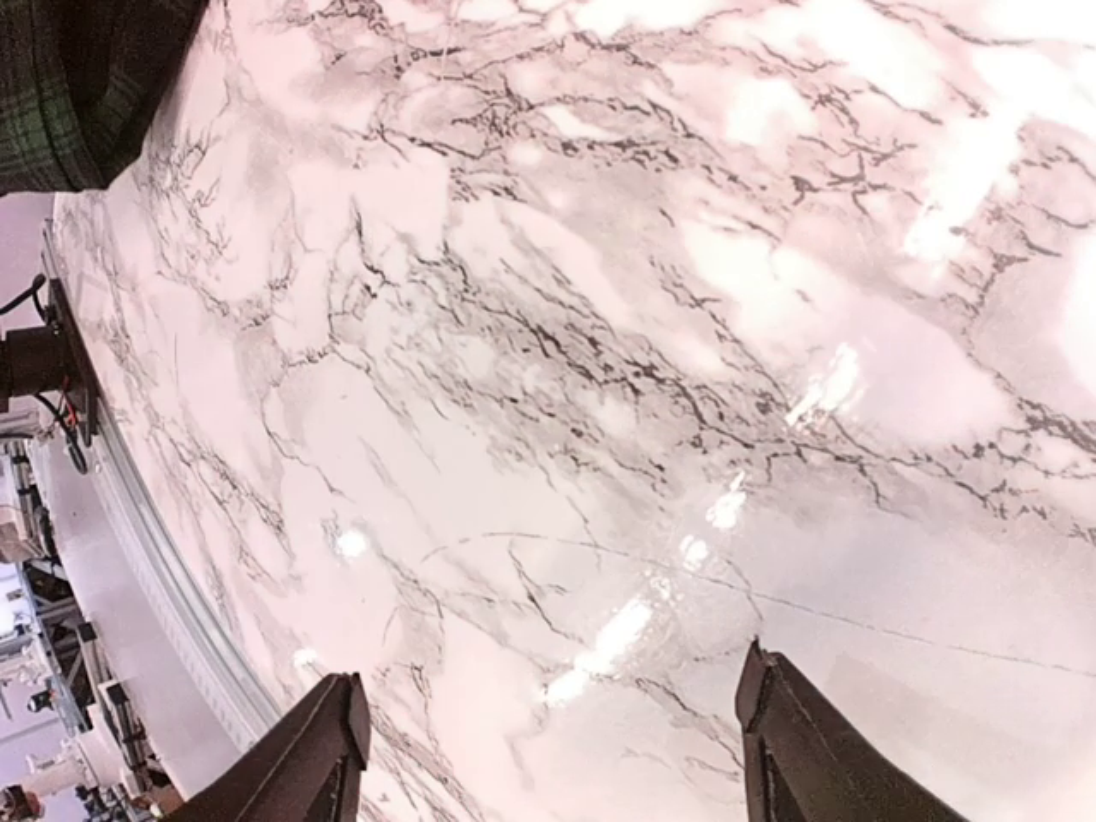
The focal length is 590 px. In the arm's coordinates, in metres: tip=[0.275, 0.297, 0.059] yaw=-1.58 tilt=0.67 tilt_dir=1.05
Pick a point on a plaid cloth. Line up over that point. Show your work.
Plaid cloth: pixel (89, 43)
Spot straight below the gripper: (653, 599)
Gap right in the image ≈ -0.269 m
Gap up in the image ≈ 0.224 m
Image right, in the arm's axes = (cos(yaw), sin(yaw)) = (cos(-1.58), sin(-1.58)) = (-0.009, -1.000)
Image up, in the arm's axes = (-sin(yaw), cos(yaw)) = (1.000, -0.009)
Move = gap right * image right + gap up * image up = -0.269 * (-0.009, -1.000) + 0.224 * (1.000, -0.009) = (0.226, 0.267) m
Target = tip + move = (0.275, 0.297) + (0.226, 0.267) = (0.501, 0.564) m
Distance to move = sqrt(0.226^2 + 0.267^2) = 0.350 m
Lined up before the move (within 0.02 m)? 0.350 >= 0.02, so no
